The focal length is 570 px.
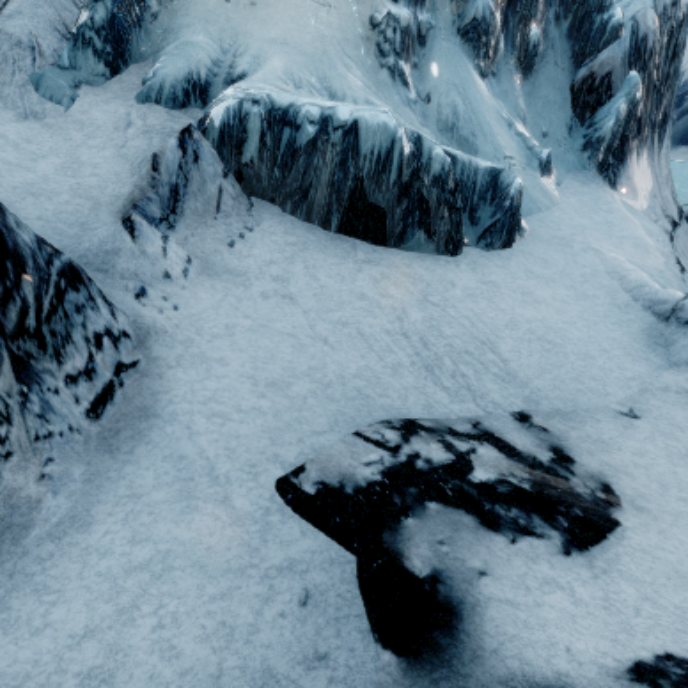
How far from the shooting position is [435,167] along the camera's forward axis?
7223mm

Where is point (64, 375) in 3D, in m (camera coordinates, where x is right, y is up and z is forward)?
(-2.02, -0.23, 4.00)

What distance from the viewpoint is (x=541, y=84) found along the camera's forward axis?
11.9 m

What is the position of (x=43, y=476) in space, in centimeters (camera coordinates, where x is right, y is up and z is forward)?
(-202, -89, 366)

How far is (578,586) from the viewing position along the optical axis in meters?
3.73

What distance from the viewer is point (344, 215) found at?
7.05 meters

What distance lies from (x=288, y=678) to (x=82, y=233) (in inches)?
174

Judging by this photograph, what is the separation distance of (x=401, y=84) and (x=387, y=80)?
307 millimetres

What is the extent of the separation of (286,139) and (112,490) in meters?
4.65

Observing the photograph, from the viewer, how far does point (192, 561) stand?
345 cm

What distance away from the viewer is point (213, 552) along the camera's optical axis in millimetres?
3517

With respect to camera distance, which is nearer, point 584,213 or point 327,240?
point 327,240

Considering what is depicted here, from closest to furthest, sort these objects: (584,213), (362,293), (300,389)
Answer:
1. (300,389)
2. (362,293)
3. (584,213)

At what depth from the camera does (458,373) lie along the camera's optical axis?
594cm

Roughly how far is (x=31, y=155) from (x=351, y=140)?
352 cm

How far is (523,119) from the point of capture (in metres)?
11.4

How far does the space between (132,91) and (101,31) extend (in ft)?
2.60

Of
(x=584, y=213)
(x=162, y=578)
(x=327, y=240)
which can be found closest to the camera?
(x=162, y=578)

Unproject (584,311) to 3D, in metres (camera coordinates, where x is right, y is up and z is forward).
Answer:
(3.20, 0.41, 7.82)

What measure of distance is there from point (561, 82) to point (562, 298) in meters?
6.38

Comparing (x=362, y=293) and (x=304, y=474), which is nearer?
(x=304, y=474)

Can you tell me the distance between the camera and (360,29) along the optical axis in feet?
30.8
